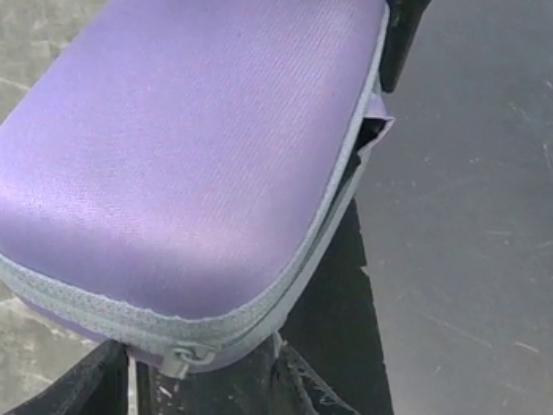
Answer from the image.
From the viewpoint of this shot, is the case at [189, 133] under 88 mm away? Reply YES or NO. NO
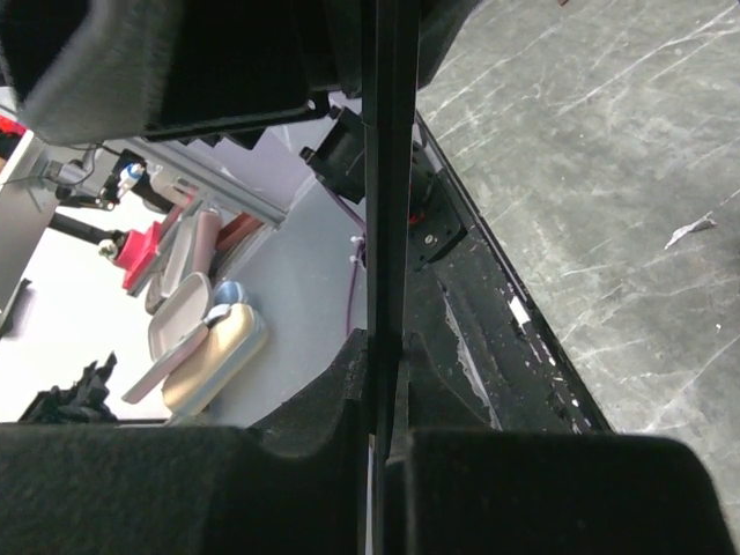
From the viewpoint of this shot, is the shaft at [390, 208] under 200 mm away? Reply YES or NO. YES
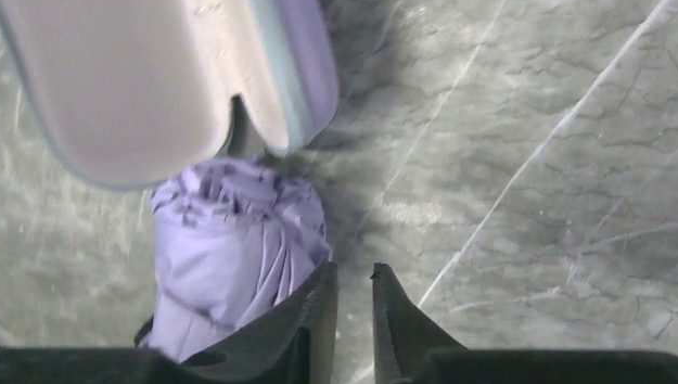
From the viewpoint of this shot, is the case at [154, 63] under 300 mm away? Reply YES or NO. YES
